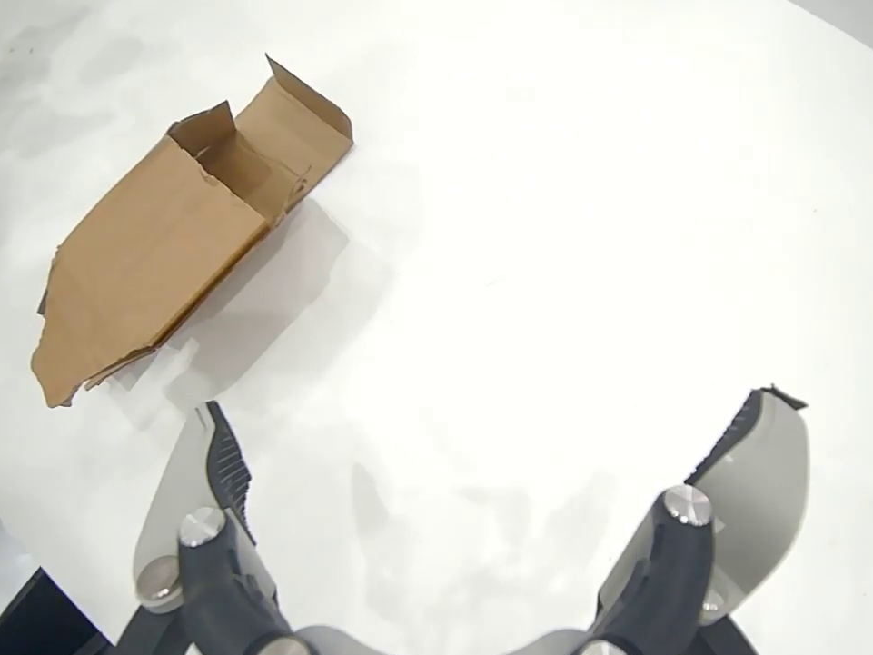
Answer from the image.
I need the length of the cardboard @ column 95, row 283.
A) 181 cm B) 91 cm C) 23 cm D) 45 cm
C
